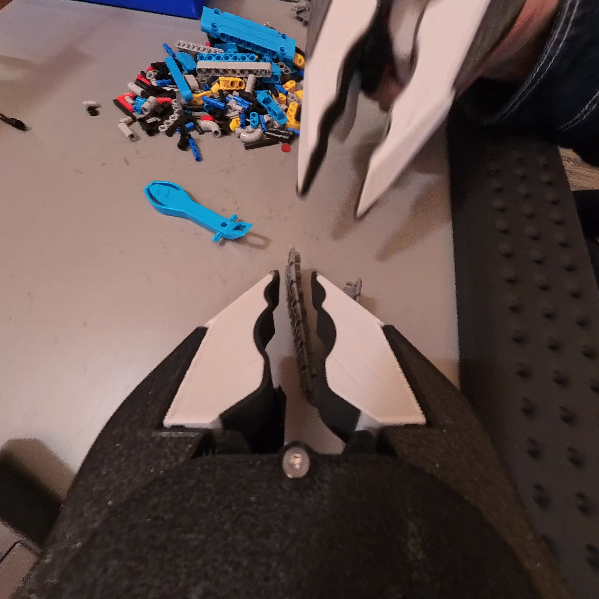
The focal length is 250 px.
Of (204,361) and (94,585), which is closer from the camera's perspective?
(94,585)

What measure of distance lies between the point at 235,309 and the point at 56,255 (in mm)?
170

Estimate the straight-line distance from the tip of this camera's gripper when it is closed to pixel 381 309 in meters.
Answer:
0.071

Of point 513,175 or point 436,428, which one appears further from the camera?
point 513,175

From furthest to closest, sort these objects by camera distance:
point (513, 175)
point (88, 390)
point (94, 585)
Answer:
1. point (513, 175)
2. point (88, 390)
3. point (94, 585)

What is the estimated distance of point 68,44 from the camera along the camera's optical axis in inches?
10.36

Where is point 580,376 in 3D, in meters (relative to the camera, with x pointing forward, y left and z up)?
(0.156, -0.175, -0.048)

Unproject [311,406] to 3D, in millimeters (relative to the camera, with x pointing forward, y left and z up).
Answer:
(157, -8, -67)

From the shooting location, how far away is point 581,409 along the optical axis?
149 mm

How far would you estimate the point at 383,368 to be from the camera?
7.7 cm

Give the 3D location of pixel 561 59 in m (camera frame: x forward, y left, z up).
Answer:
(0.184, -0.192, 0.176)

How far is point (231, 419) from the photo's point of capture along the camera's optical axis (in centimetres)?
6.4

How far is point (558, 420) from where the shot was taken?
0.478ft

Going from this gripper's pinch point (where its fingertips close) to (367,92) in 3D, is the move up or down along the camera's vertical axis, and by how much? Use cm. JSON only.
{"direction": "up", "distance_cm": 12.4}

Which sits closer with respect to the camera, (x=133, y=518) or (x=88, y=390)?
(x=133, y=518)

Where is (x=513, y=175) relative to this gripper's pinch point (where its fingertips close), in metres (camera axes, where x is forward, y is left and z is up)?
(0.065, -0.185, 0.093)

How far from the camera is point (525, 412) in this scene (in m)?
0.146

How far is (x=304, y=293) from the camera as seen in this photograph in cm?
18.4

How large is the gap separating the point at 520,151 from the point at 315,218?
0.657 feet

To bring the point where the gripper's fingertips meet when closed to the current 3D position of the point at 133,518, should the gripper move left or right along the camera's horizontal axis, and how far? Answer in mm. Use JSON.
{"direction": "left", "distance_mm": 29}

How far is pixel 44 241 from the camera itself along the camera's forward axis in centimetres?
18.2

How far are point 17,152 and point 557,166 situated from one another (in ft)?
1.533

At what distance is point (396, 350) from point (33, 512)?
178 mm

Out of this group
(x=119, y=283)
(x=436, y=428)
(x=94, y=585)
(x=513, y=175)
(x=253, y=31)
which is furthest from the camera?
(x=253, y=31)

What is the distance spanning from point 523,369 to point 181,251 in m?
0.242

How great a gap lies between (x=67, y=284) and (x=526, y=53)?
37.5cm

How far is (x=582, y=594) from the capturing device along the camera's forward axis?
11.7cm
